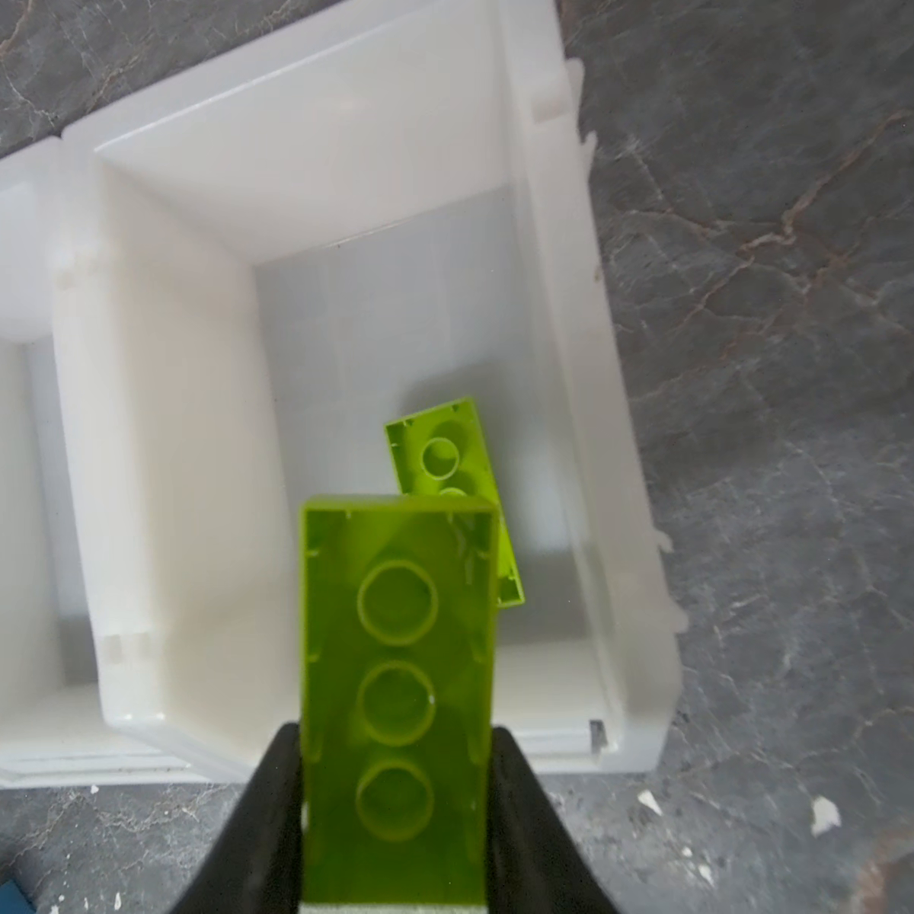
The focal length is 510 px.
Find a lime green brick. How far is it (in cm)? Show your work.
Pixel: (367, 801)
Edges: (302, 699), (489, 700)
Size in the image = sqrt((489 - 302)^2 + (700 - 699)^2) = 187 px
Physical size ≈ 2.8 cm
Distance = focal length * physical size / size in the image = 510 * 2.8 / 187 = 7.6 cm
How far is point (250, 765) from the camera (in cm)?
14.7
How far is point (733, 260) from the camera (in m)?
0.159
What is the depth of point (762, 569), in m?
0.156
